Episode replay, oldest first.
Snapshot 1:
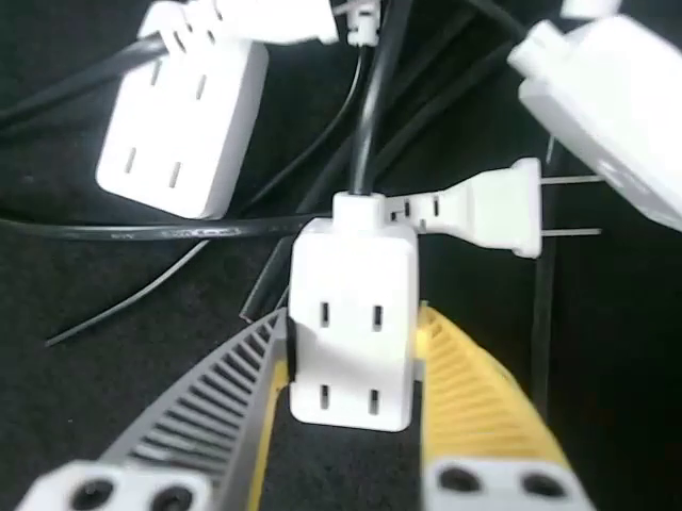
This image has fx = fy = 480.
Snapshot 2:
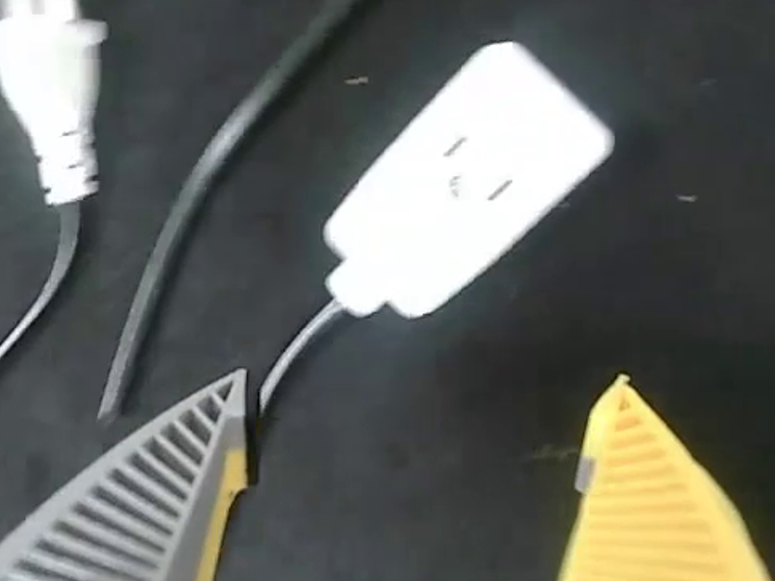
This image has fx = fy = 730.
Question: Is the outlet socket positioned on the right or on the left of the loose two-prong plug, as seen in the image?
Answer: right

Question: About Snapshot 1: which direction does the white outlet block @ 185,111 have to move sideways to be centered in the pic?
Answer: right

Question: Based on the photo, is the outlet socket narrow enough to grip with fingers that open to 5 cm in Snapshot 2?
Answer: yes

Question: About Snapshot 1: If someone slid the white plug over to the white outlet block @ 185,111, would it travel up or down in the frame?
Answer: up

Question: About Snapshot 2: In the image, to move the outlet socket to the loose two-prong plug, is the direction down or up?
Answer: up

